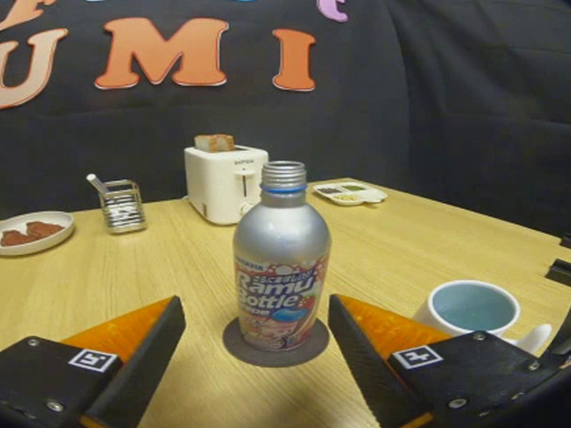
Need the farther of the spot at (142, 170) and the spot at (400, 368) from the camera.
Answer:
spot at (142, 170)
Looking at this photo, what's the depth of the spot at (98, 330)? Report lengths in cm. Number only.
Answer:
9.8
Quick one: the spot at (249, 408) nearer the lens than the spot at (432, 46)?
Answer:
yes
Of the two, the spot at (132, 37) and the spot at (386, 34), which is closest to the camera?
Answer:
spot at (132, 37)
